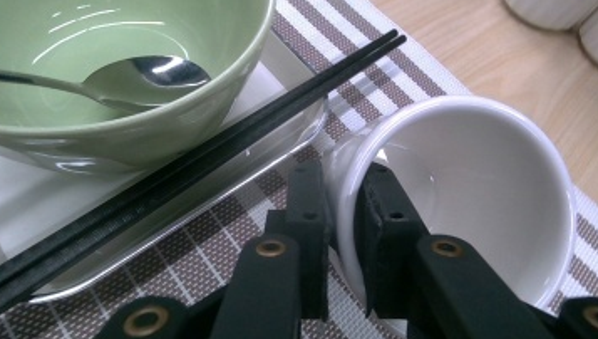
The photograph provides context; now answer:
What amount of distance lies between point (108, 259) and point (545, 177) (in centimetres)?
15.1

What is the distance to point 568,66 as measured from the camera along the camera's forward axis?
24.3cm

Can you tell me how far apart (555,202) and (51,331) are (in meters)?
0.167

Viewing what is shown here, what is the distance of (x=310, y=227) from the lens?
77mm

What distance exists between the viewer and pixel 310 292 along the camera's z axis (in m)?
0.080

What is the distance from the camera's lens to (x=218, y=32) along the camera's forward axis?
0.164m

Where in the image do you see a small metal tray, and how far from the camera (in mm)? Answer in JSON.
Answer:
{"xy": [225, 195], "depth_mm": 158}

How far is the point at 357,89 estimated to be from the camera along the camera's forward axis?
199mm

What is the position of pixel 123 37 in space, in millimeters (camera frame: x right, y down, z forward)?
(-84, -63, 174)

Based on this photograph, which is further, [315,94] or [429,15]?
[429,15]

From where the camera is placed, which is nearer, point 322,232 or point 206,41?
point 322,232

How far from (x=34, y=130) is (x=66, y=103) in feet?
0.307

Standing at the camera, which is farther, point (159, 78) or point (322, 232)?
point (159, 78)

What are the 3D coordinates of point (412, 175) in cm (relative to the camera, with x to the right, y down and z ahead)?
(5.2, 0.3, 16.5)

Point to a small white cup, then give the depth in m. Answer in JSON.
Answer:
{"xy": [458, 193], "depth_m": 0.155}

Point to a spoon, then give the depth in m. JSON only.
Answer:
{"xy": [106, 79], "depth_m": 0.141}

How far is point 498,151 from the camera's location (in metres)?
0.117

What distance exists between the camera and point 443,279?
6.1 cm

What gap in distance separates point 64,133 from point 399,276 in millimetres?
84

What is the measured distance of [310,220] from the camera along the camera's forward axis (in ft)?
0.255
